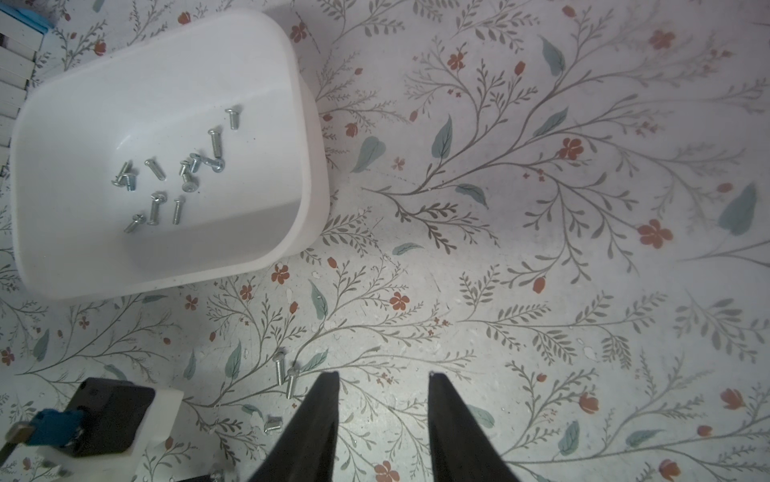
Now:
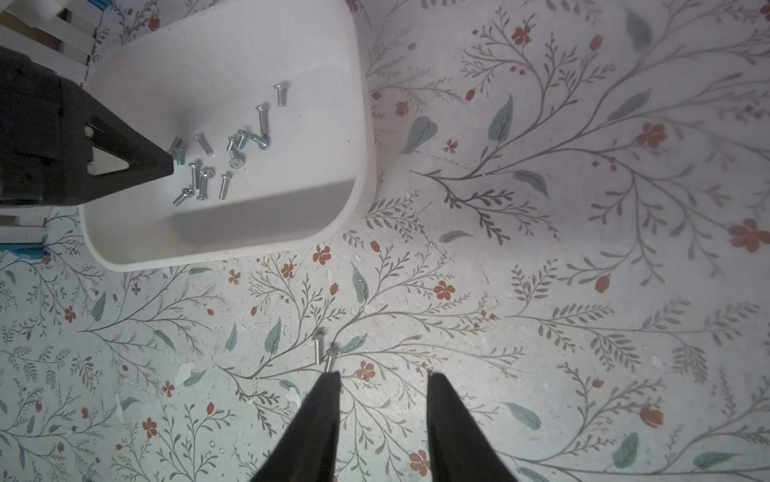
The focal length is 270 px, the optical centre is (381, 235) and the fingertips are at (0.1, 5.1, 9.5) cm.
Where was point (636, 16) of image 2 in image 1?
[551, 45]
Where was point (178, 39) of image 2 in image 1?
[121, 67]
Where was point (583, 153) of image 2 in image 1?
[515, 167]
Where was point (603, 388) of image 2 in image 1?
[546, 381]
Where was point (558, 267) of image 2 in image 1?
[500, 272]
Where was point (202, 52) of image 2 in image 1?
[148, 79]
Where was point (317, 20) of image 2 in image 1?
[261, 48]
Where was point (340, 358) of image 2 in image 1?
[302, 376]
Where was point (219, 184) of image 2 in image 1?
[172, 208]
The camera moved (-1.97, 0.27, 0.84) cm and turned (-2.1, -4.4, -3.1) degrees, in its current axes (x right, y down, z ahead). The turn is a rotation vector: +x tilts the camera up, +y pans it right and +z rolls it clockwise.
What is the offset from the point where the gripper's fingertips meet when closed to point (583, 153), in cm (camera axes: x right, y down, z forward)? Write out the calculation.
In image 1: (515, 167)
Lens distortion: small
Without the rotation = (515, 167) rotated by (2.1, 4.4, 3.1) degrees = (547, 162)
Disparity in x = 547 − 583 = -36 px
Pixels from centre = 547 − 381 = 166 px
Depth = (focal length × move right − pixels from centre × move ahead) ÷ disparity = (270 × (-1.97) − 166 × 0.84) ÷ (-36) = (-531.9 − 139.44) ÷ (-36) = -671.34 ÷ (-36) = 18.6 cm
Right of the camera ≈ 14.0 cm
Down from the camera ≈ -5.3 cm
From the fingertips = (right, down, depth) − fingertips = (14.0, -5.3, 18.6) − (0.1, 5.1, 9.5) = (13.9, -10.4, 9.1) cm
If I closed now, would that point be between the fingertips? no
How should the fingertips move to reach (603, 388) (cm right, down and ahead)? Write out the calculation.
In image 1: (546, 381)
Lens distortion: small
Without the rotation = (546, 381) rotated by (2.1, 4.4, 3.1) degrees = (564, 385)
Disparity in x = 564 − 603 = -39 px
Pixels from centre = 564 − 381 = 183 px
Depth = (focal length × move right − pixels from centre × move ahead) ÷ disparity = (270 × (-1.97) − 183 × 0.84) ÷ (-39) = (-531.9 − 153.72) ÷ (-39) = -685.62 ÷ (-39) = 17.6 cm
Right of the camera ≈ 14.5 cm
Down from the camera ≈ 9.3 cm
From the fingertips = (right, down, depth) − fingertips = (14.5, 9.3, 17.6) − (0.1, 5.1, 9.5) = (14.4, 4.2, 8.1) cm
If I closed now, would that point be between the fingertips? no
